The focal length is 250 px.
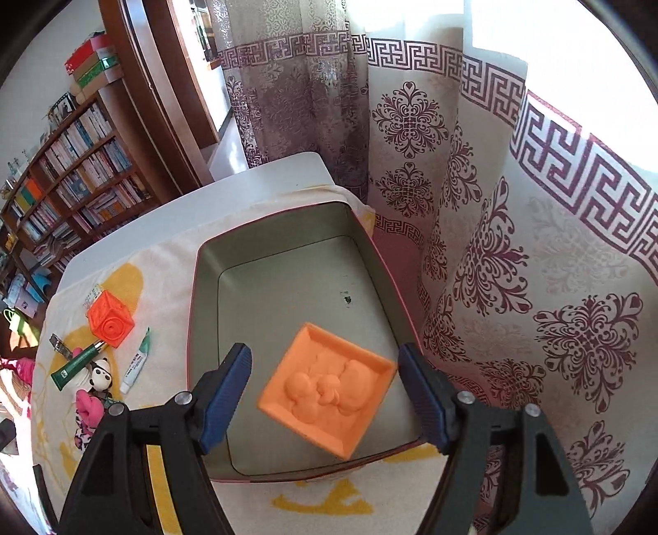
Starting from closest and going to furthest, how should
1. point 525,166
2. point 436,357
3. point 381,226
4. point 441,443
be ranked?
point 441,443 → point 525,166 → point 436,357 → point 381,226

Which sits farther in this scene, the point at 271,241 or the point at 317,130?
the point at 317,130

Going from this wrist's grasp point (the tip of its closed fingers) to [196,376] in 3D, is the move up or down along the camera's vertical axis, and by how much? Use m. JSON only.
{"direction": "down", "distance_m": 0.044}

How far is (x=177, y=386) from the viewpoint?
0.228 m

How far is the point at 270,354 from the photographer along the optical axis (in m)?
0.236

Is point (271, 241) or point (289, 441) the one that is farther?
point (271, 241)

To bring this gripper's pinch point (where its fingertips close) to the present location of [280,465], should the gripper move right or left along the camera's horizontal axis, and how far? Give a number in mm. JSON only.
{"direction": "left", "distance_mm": 39}

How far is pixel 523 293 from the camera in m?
0.150

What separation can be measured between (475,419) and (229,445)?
21.5cm

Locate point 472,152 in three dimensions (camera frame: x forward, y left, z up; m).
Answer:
(0.204, -0.154, 0.133)

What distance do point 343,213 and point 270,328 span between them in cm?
14.6

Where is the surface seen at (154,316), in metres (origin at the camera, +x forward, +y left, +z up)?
(0.288, 0.234, -0.048)

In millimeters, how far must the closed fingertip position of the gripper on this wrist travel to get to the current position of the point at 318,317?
123

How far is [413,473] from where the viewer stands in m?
0.153

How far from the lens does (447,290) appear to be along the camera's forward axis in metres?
0.278

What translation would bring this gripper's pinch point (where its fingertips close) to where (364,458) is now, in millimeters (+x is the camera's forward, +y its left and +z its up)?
(37, -32, -107)

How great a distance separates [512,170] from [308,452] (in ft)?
0.860

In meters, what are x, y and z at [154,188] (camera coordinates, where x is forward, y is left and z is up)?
(1.103, 0.940, 0.514)

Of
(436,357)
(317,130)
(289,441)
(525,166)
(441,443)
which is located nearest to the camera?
(441,443)

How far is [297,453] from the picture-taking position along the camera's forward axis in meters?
0.179

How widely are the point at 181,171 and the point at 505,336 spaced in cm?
166.0

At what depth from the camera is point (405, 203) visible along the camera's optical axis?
49.3 centimetres

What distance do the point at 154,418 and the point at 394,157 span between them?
46.9cm

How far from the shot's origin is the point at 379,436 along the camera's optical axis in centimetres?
17.7

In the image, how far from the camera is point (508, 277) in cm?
15.5

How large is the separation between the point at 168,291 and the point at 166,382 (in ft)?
0.441
